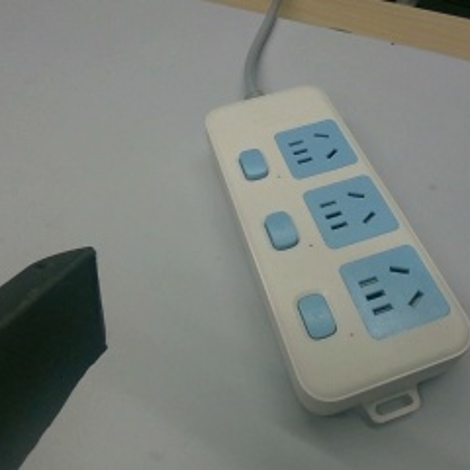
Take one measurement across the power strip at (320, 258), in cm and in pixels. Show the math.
Physical size ≈ 7.1 cm
Endpoints: (259, 280), (410, 227)
Size in pixels = √((410 - 259)² + (280 - 227)²) = 160 px
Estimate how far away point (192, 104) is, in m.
0.288
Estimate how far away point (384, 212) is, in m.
0.192
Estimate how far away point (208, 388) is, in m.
0.182
